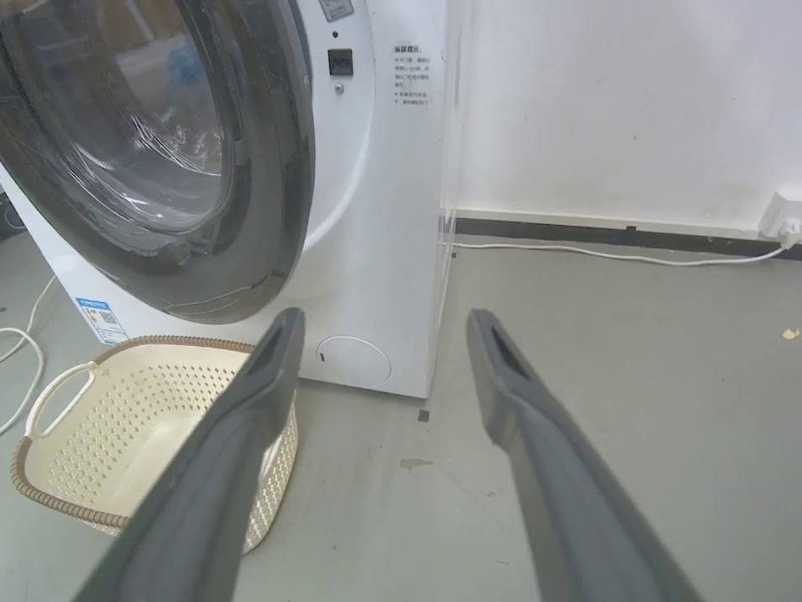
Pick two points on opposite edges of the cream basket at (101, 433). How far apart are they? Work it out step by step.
True span ≈ 24.1 cm
Edge pixels: (48, 507), (172, 337)
Apparent span = √((172 - 48)² + (507 - 337)²) = 210 px
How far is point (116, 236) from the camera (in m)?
0.487
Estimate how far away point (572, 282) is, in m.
0.870
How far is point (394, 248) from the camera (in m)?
0.462
